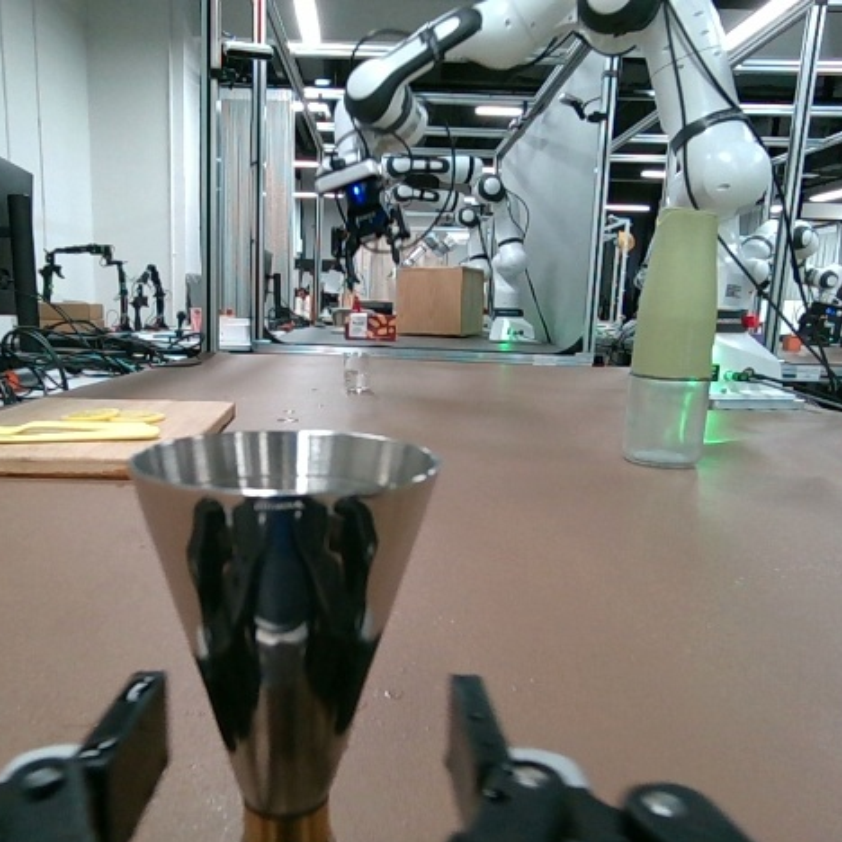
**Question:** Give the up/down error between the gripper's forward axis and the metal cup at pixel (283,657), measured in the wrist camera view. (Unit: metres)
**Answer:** up by 0.032 meters

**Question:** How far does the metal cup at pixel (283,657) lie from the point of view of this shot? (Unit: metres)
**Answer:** 0.110 meters

